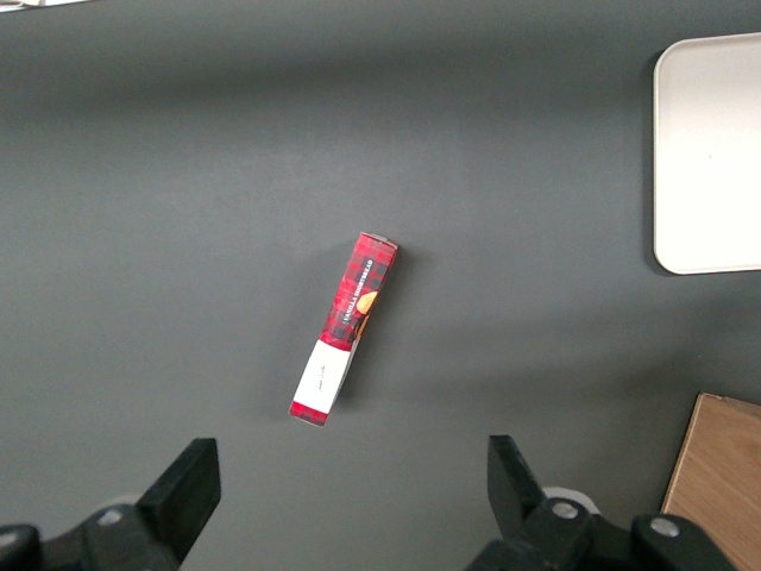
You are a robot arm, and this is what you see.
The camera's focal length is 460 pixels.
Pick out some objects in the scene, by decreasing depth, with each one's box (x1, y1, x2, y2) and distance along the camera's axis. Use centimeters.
1. white tray: [654, 33, 761, 274], 52.4 cm
2. brown wooden box: [662, 394, 761, 571], 51.3 cm
3. red plaid box: [290, 233, 398, 426], 47.6 cm

